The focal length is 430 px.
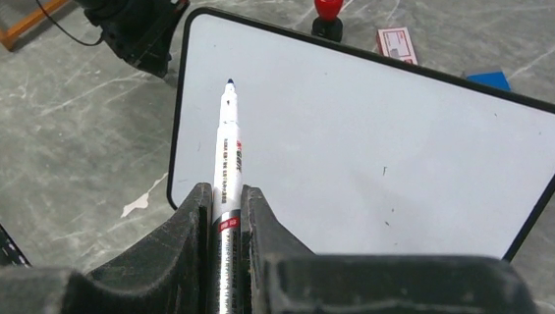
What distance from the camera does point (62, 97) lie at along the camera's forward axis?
21.60 inches

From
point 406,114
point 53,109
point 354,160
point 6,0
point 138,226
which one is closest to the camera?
point 406,114

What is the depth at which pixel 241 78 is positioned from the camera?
13.77 inches

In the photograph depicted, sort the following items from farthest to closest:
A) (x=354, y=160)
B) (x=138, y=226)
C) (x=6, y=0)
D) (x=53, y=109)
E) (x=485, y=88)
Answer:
(x=6, y=0), (x=53, y=109), (x=138, y=226), (x=354, y=160), (x=485, y=88)

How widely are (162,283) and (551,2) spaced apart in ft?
2.220

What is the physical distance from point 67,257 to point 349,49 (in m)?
0.364

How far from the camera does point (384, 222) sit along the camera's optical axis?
359mm

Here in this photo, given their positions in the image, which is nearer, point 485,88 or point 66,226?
point 485,88

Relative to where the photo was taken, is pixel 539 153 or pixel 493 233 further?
pixel 493 233

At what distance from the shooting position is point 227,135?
16.1cm

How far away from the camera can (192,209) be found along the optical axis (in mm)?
117

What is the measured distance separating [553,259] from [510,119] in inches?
8.39

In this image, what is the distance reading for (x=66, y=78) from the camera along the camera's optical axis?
22.20 inches

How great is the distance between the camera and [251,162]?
379 mm

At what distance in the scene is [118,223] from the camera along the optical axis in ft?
1.525

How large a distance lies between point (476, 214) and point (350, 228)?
0.323 ft

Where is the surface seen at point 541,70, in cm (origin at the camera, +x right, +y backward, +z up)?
(31.8, -53.0, 10.5)

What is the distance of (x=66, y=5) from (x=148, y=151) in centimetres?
31.0

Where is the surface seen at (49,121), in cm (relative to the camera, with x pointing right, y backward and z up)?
(-29.8, -53.3, 4.7)

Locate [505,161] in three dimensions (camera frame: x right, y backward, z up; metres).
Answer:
(0.158, -0.306, -0.003)

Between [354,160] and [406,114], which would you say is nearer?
[406,114]

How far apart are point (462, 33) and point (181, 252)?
22.40 inches

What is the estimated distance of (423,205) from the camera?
34.2cm
